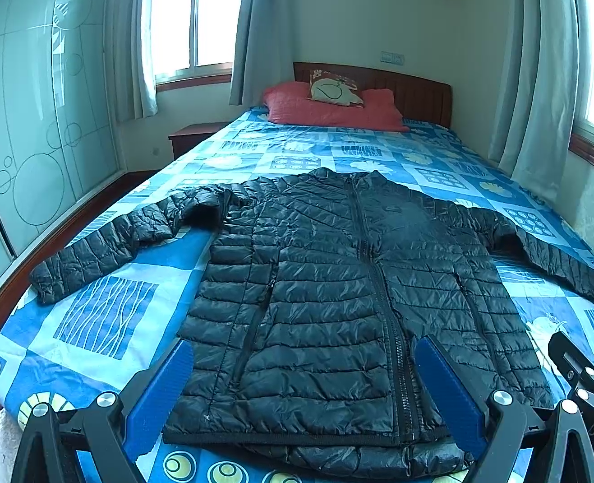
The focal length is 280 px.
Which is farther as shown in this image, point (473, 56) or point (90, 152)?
point (90, 152)

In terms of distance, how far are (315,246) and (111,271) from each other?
14.39 inches

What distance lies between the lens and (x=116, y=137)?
2.03m

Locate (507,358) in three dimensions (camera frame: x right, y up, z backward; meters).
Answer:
(0.295, -0.157, -0.278)

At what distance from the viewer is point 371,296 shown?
1.148 feet

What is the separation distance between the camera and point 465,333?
0.32 metres

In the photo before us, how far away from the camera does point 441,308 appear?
1.162 feet

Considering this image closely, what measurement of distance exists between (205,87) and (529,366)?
2.35 m

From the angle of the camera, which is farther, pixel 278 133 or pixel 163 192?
pixel 278 133

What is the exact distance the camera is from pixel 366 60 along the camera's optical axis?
165.7 centimetres

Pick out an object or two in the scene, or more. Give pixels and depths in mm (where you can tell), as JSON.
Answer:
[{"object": "glass-front wardrobe", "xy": [22, 133]}, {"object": "nightstand", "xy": [189, 137], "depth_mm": 1755}, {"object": "black quilted puffer jacket", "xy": [338, 304], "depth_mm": 340}, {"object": "bed", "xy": [90, 322], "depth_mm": 314}]

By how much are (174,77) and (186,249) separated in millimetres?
2184

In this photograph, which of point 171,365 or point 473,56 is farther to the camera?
point 473,56

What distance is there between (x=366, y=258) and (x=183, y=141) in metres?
1.78

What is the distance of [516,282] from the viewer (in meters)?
0.42

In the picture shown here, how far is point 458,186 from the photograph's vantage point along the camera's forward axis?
81.0 cm

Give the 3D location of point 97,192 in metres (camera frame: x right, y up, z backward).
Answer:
(-1.736, 0.469, -1.935)

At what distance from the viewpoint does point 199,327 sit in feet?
1.02
